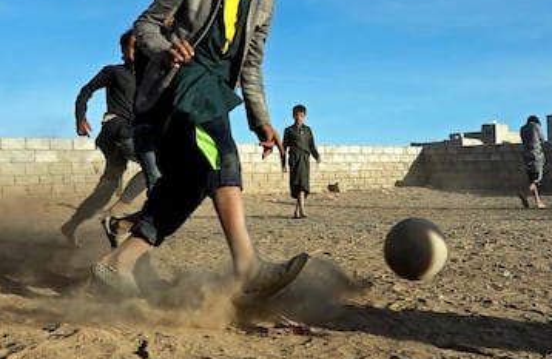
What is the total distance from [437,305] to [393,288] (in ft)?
1.72

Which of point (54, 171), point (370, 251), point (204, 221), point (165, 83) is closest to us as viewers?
point (165, 83)

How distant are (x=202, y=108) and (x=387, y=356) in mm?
1330

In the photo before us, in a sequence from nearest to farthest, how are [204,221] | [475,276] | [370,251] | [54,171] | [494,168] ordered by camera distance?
[475,276] < [370,251] < [204,221] < [54,171] < [494,168]

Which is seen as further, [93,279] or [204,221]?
[204,221]

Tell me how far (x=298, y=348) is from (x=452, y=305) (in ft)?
3.92

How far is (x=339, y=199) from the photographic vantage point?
690 inches

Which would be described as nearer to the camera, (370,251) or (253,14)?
(253,14)

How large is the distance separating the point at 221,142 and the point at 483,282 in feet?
6.58

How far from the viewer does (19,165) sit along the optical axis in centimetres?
1427

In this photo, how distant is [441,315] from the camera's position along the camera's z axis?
11.4 feet

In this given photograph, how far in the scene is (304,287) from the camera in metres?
3.89

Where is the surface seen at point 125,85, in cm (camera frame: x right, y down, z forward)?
(-125, -79, 618)

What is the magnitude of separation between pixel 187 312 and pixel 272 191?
49.2 ft

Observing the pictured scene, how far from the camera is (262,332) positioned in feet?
10.4

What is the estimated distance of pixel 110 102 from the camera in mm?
6159

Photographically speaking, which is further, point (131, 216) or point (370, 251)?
point (370, 251)

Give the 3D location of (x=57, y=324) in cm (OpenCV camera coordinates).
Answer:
(-91, 60, 318)

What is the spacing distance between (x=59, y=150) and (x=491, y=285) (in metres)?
11.9

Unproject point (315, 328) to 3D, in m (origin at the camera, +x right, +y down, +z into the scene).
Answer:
(0.17, 0.64, 3.20)

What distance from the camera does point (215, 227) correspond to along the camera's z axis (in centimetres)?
914

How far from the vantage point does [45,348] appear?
270cm

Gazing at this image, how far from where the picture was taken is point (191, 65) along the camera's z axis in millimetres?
3335
